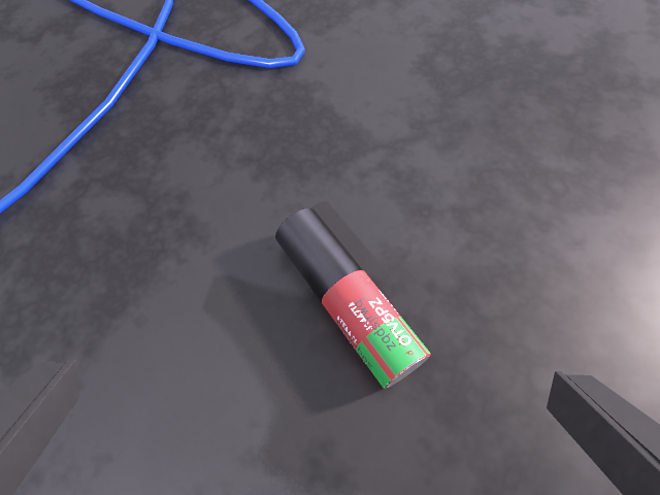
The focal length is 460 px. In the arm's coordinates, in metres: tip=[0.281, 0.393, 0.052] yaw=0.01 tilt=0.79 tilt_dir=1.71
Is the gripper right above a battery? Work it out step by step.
Battery: at (351, 298)
Spot straight below the gripper: (320, 414)
Error right in the image ≈ 0.011 m
Error up in the image ≈ 0.033 m
Image right, in the arm's axes = (cos(yaw), sin(yaw)) = (cos(0.01), sin(0.01)) = (1.000, 0.010)
Image up, in the arm's axes = (-sin(yaw), cos(yaw)) = (-0.010, 1.000)
Move = error right × image right + error up × image up = 0.011 × (1.000, 0.010) + 0.033 × (-0.010, 1.000) = (0.011, 0.033) m
Target = tip + move = (0.281, 0.393) + (0.011, 0.033) = (0.292, 0.426) m
Distance to move = √(0.011² + 0.033²) = 0.035 m
Lined up (within 0.02 m)? 0.035 ≥ 0.02, so no
